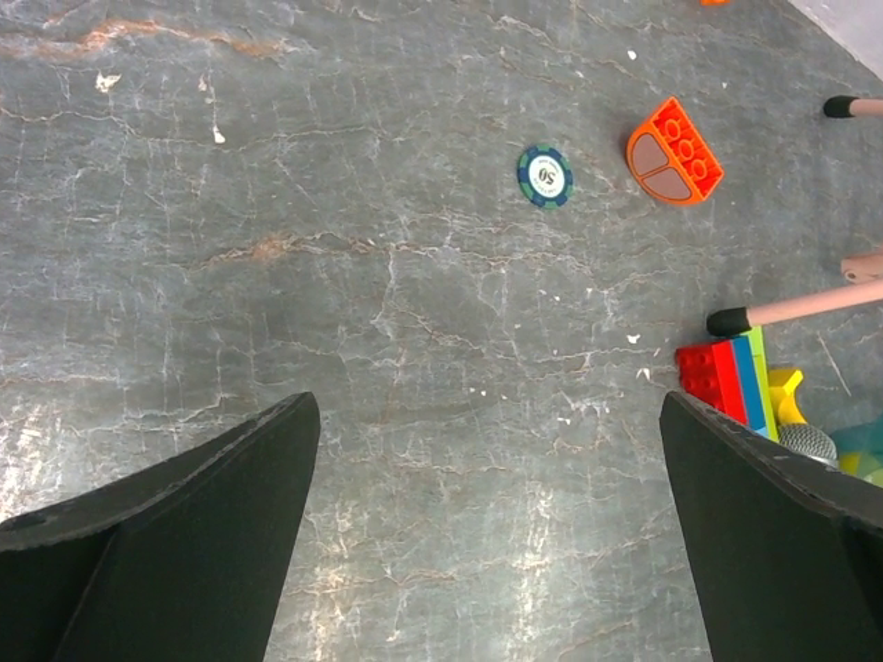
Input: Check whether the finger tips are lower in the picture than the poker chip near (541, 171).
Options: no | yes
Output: yes
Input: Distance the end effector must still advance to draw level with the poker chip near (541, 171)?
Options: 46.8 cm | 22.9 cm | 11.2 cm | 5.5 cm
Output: 22.9 cm
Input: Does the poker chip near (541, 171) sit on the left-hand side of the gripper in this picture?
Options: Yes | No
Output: No
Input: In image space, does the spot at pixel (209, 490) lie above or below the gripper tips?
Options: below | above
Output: below
